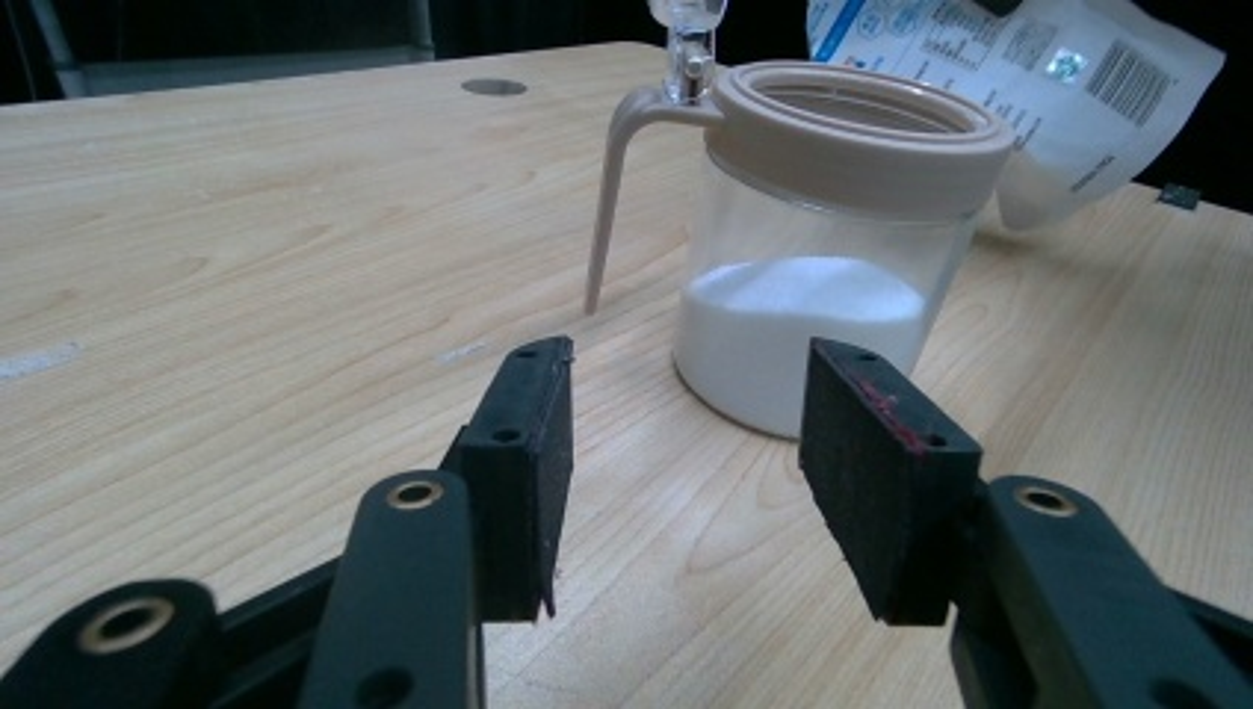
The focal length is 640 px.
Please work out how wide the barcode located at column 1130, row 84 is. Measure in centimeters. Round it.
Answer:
Best guess: 3 cm.
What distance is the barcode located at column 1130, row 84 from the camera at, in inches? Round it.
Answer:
The barcode located at column 1130, row 84 sits about 11 in away.
